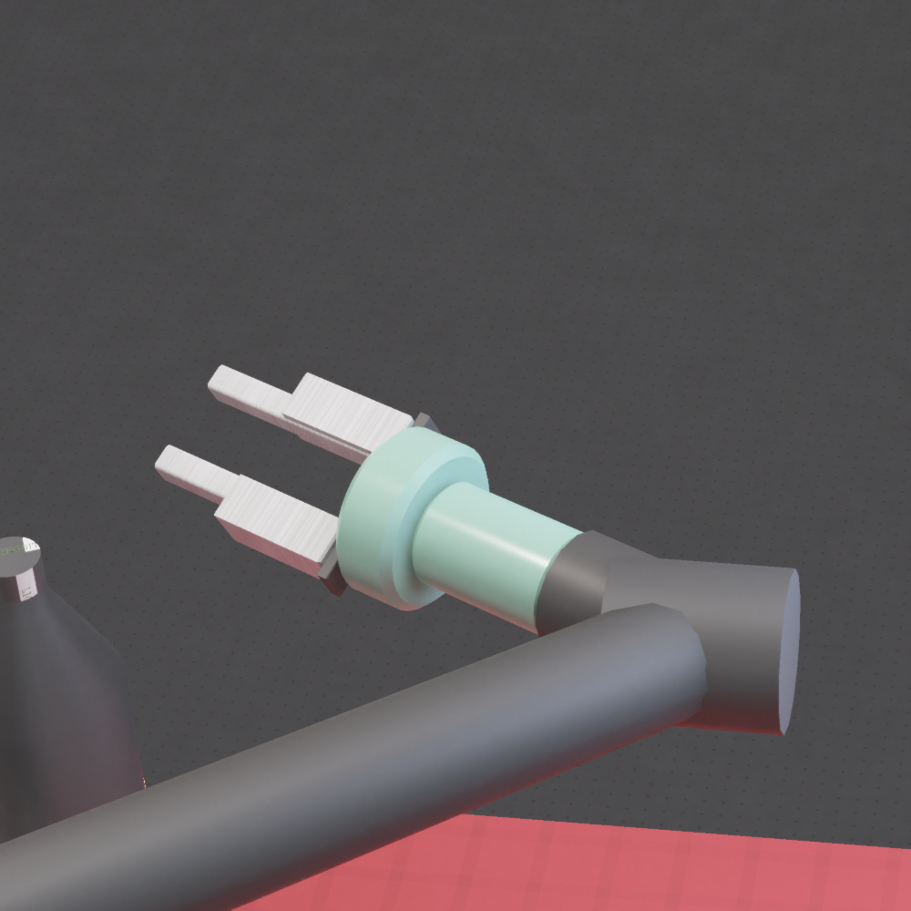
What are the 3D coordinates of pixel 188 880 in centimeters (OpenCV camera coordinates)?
(-10.2, 16.2, 133.8)

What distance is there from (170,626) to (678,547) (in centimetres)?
50.3

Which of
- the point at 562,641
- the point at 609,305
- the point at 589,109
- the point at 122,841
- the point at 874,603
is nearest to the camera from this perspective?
the point at 122,841

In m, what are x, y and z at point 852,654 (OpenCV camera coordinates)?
(0.374, 0.188, 3.300)

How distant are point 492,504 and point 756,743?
1654 millimetres

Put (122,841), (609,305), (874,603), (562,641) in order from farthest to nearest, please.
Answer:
1. (609,305)
2. (874,603)
3. (562,641)
4. (122,841)

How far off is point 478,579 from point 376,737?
0.19 metres

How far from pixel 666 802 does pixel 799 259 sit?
86.0cm

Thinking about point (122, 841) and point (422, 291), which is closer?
point (122, 841)

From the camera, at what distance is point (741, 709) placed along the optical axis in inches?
59.85

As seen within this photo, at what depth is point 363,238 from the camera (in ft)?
12.83

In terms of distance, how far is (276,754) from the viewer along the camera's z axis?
138.8cm

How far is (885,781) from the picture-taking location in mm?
3162

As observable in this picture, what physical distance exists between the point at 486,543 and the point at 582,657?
0.391ft

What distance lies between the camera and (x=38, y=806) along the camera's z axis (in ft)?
5.55

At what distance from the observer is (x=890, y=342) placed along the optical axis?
12.087 feet

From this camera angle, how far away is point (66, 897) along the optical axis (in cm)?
130.4

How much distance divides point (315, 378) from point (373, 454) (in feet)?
0.26

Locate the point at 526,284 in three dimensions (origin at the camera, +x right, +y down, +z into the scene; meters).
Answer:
(0.077, -0.186, 3.817)

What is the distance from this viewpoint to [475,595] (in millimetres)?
1591

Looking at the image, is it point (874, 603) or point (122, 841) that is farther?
point (874, 603)

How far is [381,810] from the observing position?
1.40m

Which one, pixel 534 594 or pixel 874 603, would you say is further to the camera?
pixel 874 603
